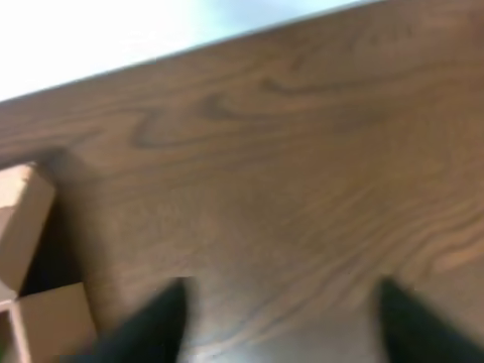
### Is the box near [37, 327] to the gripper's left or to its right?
That's left.

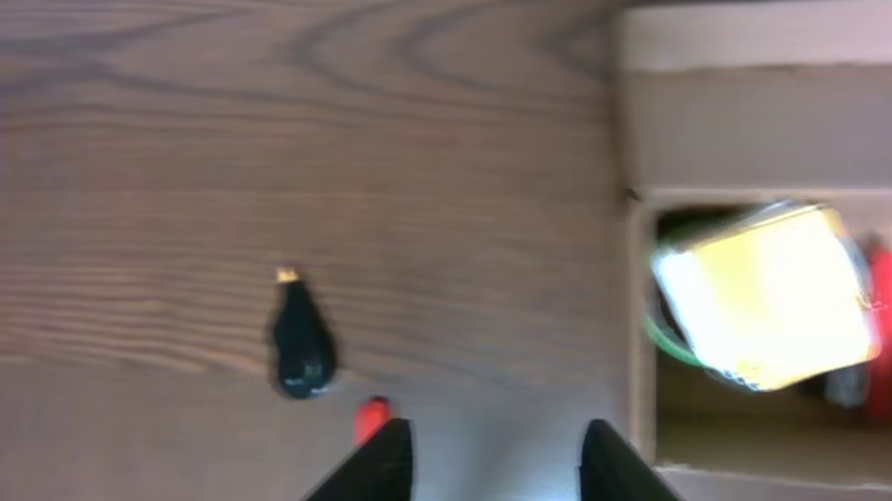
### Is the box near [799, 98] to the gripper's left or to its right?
That's right.

